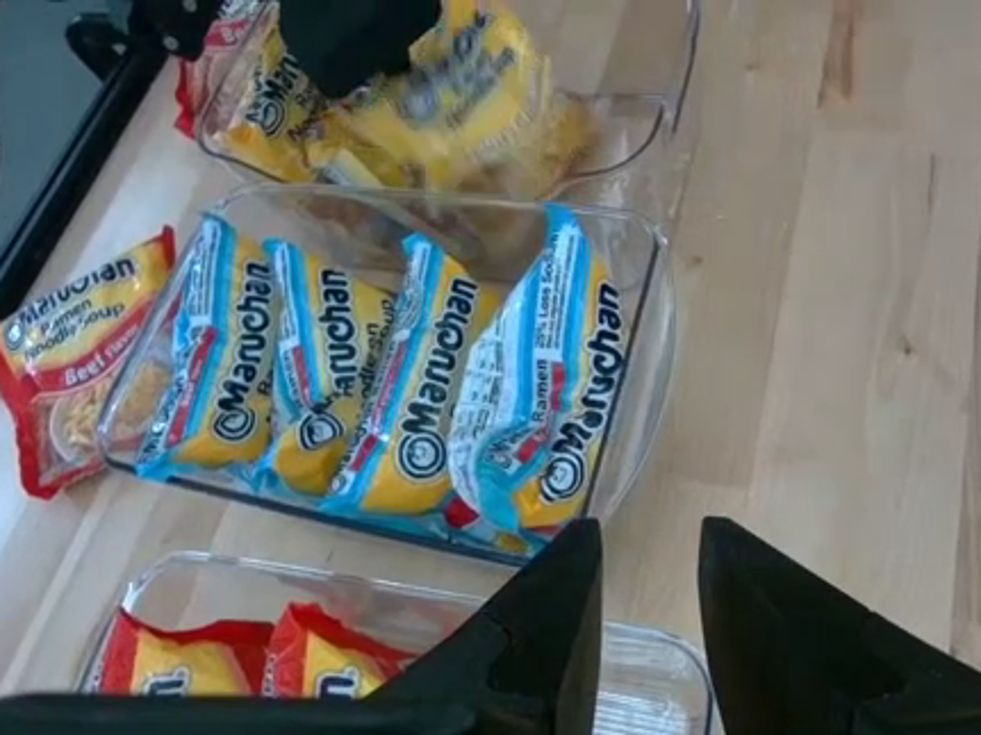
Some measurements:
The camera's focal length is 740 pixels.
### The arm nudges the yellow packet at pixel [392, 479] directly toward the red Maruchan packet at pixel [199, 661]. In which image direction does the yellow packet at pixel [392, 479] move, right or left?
left

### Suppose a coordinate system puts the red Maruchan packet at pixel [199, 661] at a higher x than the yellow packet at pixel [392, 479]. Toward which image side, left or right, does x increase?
left

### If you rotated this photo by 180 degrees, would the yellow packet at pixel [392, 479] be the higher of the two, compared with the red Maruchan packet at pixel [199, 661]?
no

